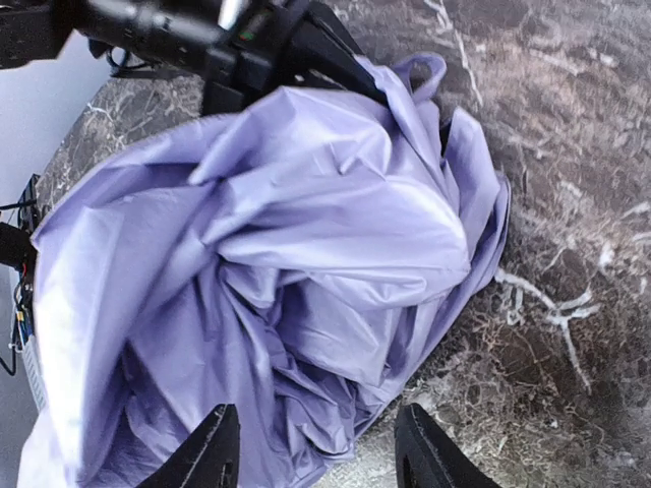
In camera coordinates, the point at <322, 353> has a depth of 14.7 centimeters.
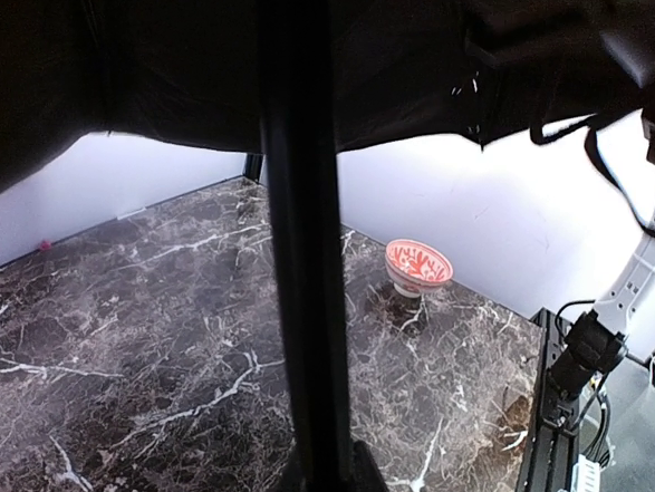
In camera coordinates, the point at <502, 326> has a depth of 59.5 centimeters.
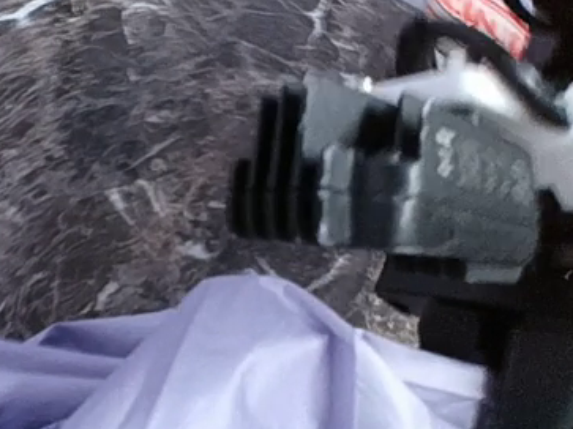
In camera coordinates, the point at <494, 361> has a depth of 12.4 centimeters.
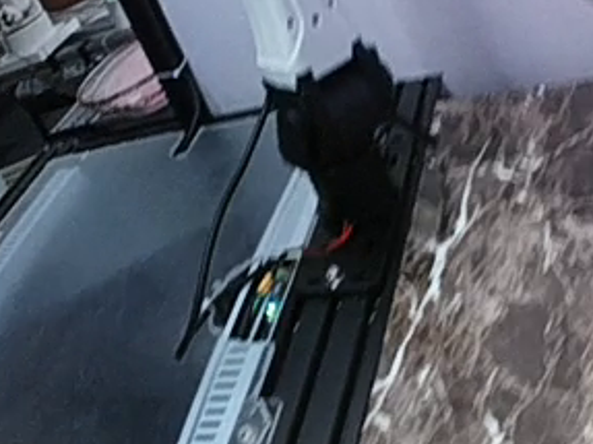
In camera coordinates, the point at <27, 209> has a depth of 84.2 centimeters.
